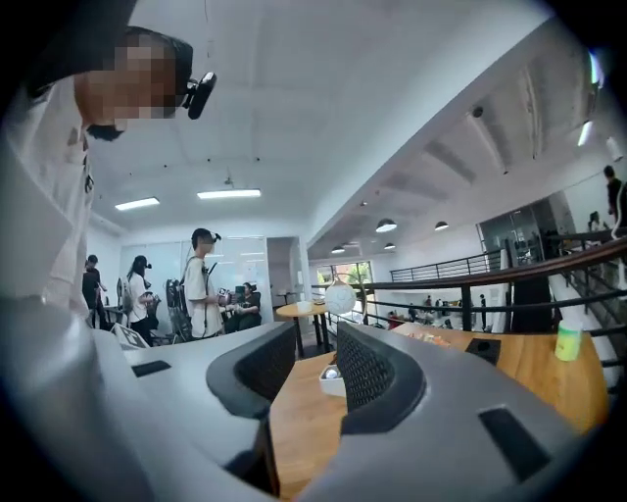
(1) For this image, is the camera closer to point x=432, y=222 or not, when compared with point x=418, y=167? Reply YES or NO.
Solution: NO
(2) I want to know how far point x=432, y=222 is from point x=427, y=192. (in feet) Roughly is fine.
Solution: 4 feet
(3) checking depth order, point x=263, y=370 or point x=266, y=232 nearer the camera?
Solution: point x=263, y=370
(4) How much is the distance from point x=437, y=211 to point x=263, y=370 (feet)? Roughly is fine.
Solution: 21 feet
